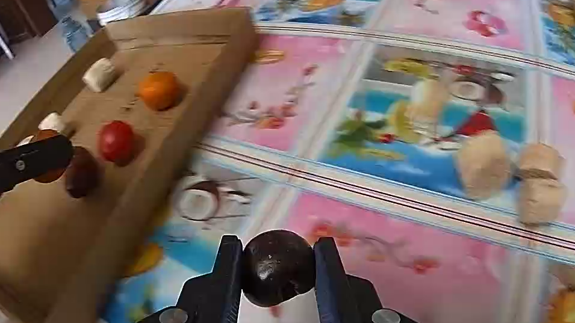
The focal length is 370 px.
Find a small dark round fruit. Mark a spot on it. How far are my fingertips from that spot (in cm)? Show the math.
Where the fingertips would meet: pixel (276, 252), depth ~ 12.9 cm
Small dark round fruit: pixel (277, 271), depth ~ 10.8 cm
Forward = object depth - fingertip depth = 10.8 - 12.9 = -2.1 cm
Right of the fingertips ~ 0.0 cm
Down from the fingertips ~ 0.0 cm
Distance = sqrt(forward**2 + right**2 + down**2) = sqrt((-2.1)**2 + 0.0**2 + 0.0**2) = 2.1 cm
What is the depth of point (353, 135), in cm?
23.4
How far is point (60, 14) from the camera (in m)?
3.291
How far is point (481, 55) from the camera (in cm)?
25.2
